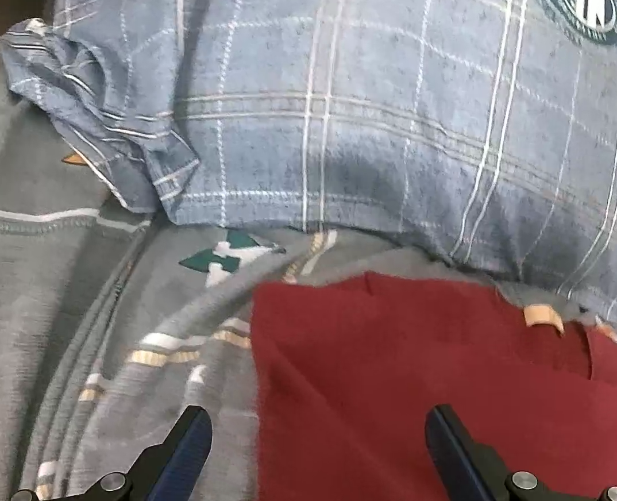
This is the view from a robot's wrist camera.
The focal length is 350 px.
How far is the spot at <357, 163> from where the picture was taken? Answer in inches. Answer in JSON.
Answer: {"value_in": 11.1}
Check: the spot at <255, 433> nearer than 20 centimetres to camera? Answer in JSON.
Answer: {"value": true}
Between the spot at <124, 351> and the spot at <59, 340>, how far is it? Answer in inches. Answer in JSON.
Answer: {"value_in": 1.7}
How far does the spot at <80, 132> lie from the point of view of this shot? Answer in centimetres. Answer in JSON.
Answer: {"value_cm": 23.4}
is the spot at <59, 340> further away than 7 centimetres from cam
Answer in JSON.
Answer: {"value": true}
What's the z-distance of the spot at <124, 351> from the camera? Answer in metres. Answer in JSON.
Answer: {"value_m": 0.187}
